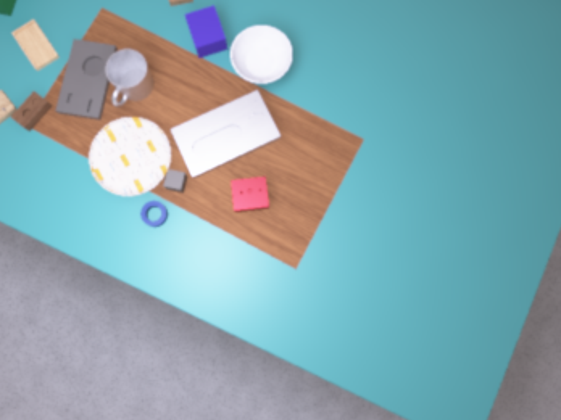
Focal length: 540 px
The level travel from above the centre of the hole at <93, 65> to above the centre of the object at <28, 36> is 14.5 centimetres.
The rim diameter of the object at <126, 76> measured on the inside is 7.9 centimetres.
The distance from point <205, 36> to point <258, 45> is 12.0 centimetres.
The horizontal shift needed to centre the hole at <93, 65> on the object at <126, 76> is 9.9 centimetres.
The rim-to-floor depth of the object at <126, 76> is 7.9 centimetres.
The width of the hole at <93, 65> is 4.7 centimetres.
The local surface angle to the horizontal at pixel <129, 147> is 0°.
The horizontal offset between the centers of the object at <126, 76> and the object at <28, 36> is 24.4 centimetres.
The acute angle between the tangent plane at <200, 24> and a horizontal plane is 1°.
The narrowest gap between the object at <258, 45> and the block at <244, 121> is 1.5 centimetres.
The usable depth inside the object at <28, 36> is 0.8 centimetres.
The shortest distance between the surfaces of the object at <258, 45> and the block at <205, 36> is 1.6 centimetres.
